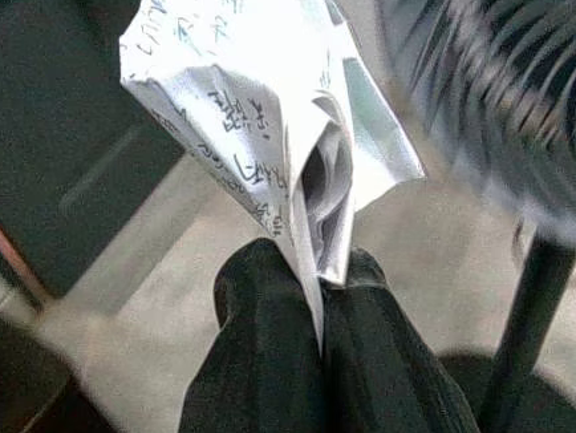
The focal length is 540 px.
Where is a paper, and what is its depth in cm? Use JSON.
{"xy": [223, 84], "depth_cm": 8.5}
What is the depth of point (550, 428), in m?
0.676
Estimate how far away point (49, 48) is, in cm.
82.9
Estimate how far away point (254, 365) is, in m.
0.062
